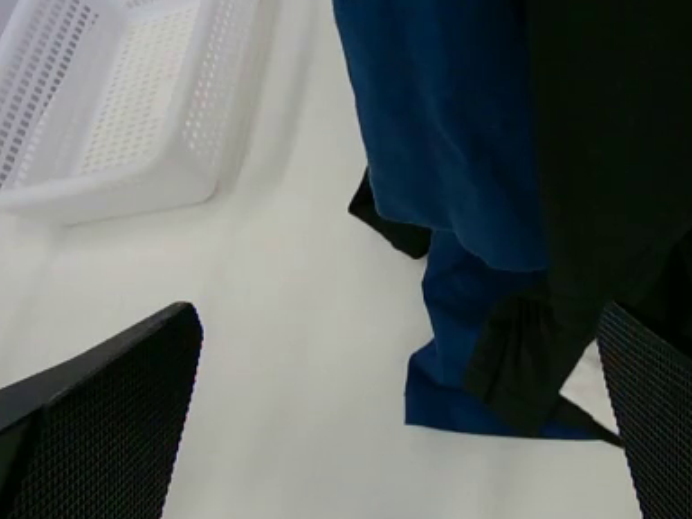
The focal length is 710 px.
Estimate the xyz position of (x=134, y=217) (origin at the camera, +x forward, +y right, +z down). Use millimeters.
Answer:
(667, -194, -40)

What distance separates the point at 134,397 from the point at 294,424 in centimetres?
38.0

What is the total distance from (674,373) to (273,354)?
434 millimetres

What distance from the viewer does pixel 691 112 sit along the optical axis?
0.188 m

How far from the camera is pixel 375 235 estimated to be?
530mm

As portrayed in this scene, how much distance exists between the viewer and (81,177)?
0.560 metres

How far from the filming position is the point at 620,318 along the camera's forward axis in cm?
13.4

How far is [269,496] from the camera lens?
1.554 ft

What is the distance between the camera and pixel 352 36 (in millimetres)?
229

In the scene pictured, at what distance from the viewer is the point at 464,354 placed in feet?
1.398

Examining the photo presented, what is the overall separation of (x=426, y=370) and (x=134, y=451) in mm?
336

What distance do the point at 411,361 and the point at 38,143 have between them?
1.569 ft

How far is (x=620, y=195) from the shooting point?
21.0cm

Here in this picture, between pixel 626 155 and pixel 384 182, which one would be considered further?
pixel 384 182

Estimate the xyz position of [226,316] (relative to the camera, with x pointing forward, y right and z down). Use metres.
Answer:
(0.562, -0.092, 0.044)

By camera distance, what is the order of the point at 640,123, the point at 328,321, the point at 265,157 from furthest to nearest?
the point at 265,157, the point at 328,321, the point at 640,123

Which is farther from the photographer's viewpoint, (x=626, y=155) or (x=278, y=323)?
(x=278, y=323)

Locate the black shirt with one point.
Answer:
[664,60]
